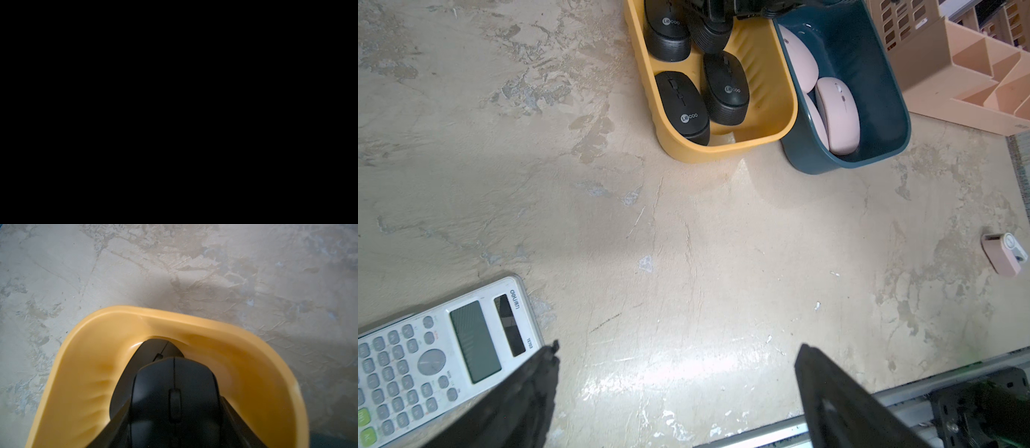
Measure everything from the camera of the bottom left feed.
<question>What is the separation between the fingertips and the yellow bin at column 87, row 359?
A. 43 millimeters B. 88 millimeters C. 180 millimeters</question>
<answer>B</answer>
